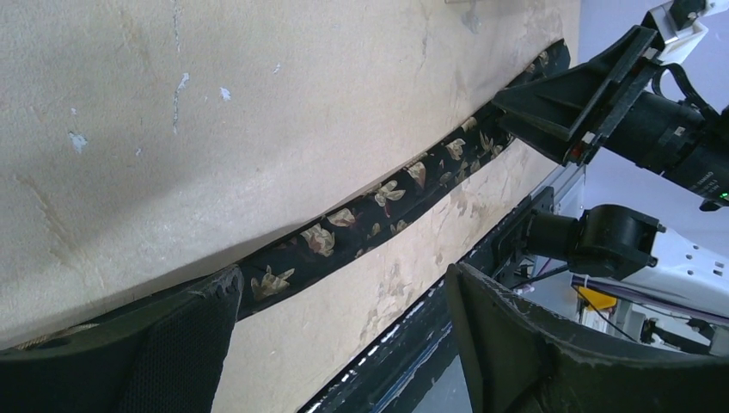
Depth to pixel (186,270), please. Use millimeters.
approximately 199 mm
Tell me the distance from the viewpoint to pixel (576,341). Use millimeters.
approximately 74 mm
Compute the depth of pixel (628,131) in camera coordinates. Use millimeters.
approximately 311 mm
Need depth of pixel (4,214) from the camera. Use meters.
approximately 0.143 m
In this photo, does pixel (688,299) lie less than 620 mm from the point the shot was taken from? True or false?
true
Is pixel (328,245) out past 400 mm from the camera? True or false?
false
